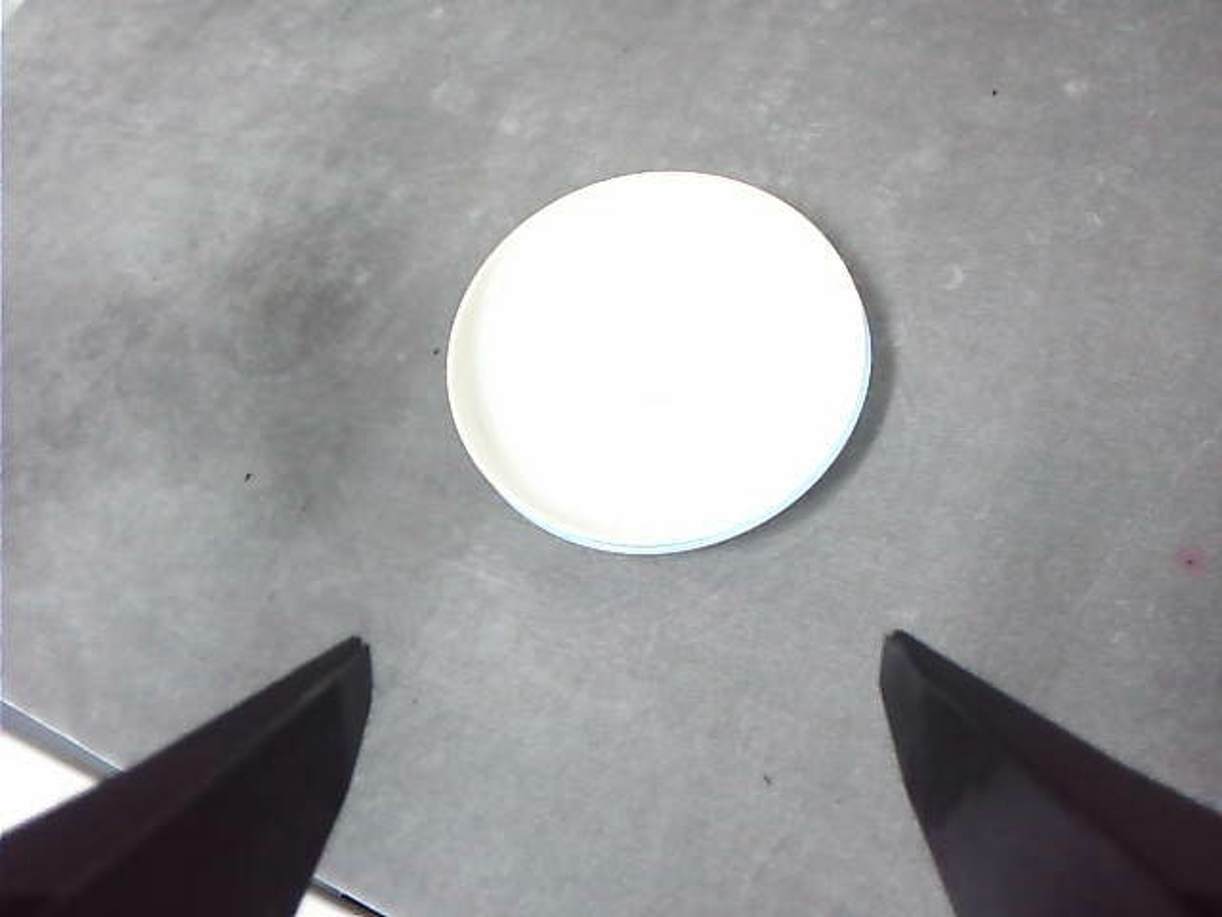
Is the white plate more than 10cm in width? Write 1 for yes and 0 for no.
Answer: 1
